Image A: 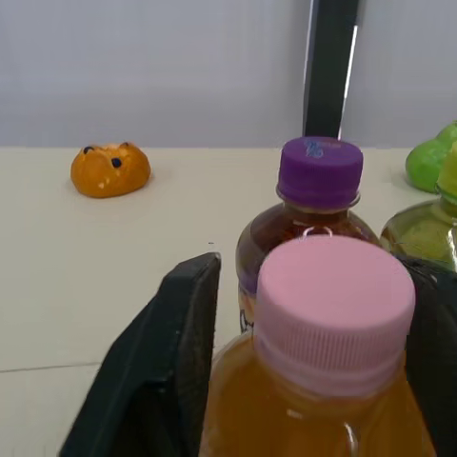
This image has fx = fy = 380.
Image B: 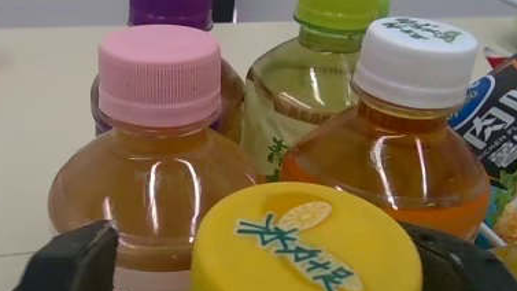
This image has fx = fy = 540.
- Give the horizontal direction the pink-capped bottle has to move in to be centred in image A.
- left
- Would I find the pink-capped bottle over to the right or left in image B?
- left
